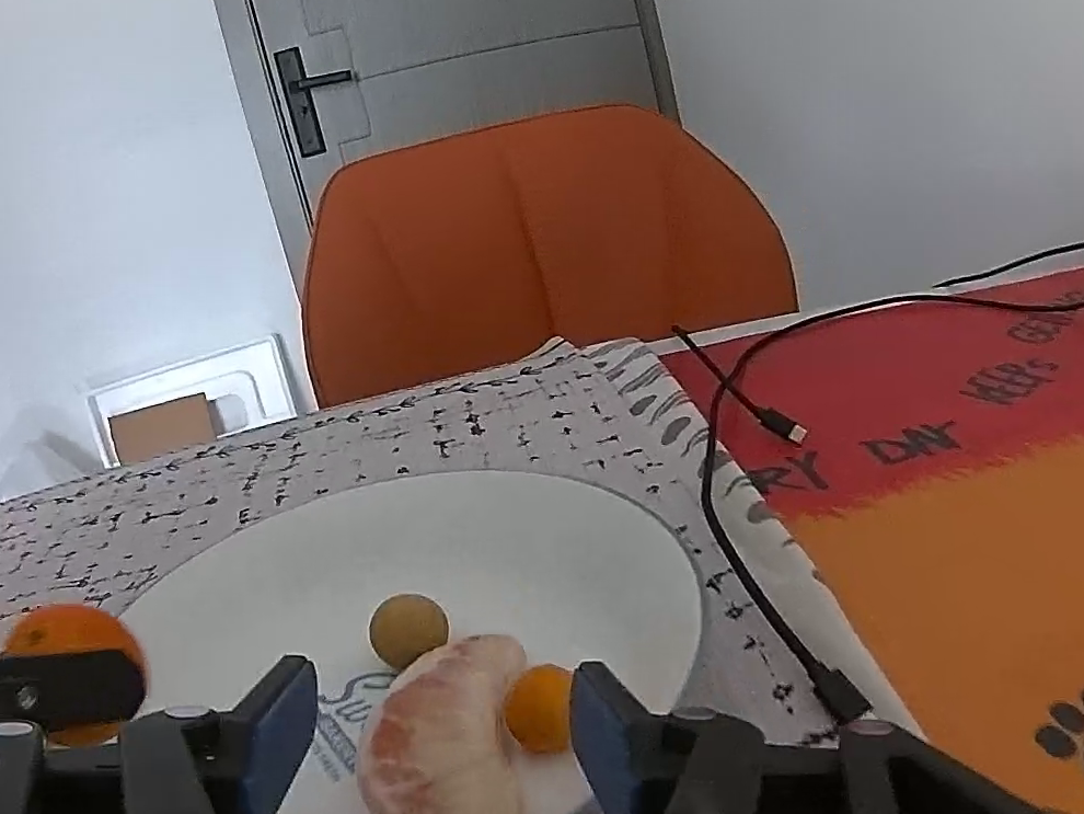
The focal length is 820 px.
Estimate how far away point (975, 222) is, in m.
0.770
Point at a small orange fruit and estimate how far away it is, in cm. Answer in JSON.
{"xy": [534, 709], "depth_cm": 22.0}
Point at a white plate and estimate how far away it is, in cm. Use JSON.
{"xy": [565, 566], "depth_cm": 27.8}
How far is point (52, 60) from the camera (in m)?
1.463
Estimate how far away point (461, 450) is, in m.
0.434
